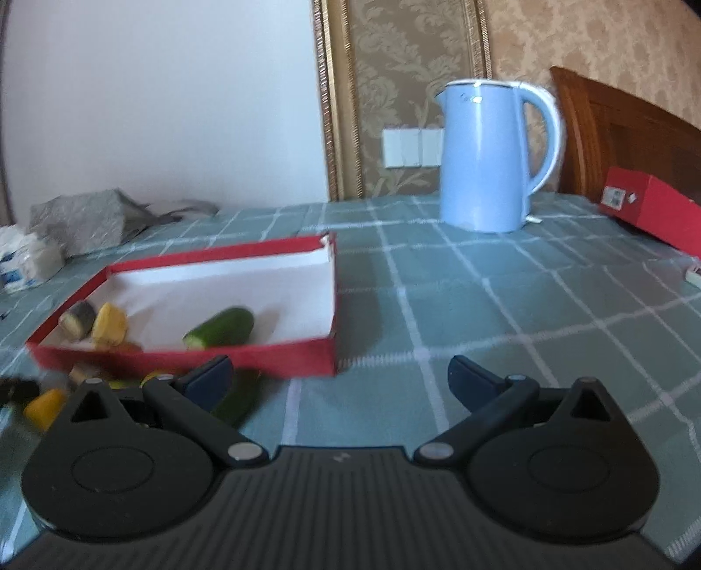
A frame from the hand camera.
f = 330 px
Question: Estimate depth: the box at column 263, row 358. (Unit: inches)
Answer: Approximately 8 inches

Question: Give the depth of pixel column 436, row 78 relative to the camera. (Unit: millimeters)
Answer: Approximately 628 millimeters

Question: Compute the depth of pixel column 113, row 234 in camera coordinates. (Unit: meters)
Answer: Approximately 0.53 meters

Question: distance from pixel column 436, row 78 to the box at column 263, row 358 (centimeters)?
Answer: Approximately 72 centimeters

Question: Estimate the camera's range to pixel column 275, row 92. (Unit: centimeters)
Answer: Approximately 71 centimeters

